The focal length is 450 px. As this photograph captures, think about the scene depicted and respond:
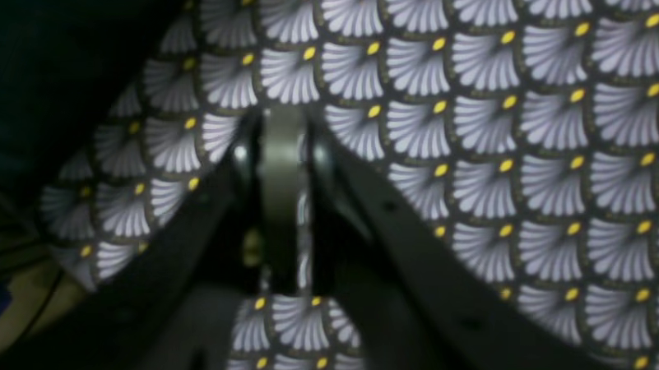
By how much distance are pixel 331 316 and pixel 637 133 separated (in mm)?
151

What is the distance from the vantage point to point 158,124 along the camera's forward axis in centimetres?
20.4

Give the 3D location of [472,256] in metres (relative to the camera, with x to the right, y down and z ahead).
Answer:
(0.062, 0.031, 0.202)

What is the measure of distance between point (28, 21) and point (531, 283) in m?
0.23

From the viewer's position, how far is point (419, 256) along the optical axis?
0.07 m

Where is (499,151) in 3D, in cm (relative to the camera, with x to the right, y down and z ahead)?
(7.3, -1.5, 19.8)

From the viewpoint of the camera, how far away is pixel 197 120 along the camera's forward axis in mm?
203

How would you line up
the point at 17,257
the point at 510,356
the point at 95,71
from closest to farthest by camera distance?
the point at 510,356
the point at 95,71
the point at 17,257

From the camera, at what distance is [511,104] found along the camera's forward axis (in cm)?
19.7

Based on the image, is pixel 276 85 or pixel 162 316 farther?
pixel 276 85

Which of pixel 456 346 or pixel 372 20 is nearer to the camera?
pixel 456 346

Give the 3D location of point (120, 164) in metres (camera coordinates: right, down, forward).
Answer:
(-0.098, -0.010, 0.206)

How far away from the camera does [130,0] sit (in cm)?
17.4

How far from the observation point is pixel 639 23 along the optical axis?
0.629 ft

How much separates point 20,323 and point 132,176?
0.909 ft

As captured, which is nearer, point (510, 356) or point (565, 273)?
point (510, 356)

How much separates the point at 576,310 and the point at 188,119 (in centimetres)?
19.1

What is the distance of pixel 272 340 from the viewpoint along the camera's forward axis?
0.687 feet

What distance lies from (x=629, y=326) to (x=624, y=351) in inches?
0.44

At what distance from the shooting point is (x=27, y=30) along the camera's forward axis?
16.2 centimetres

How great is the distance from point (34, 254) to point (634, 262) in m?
0.43

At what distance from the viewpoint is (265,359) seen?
0.21 metres

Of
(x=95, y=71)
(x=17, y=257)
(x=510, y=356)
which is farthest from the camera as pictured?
(x=17, y=257)
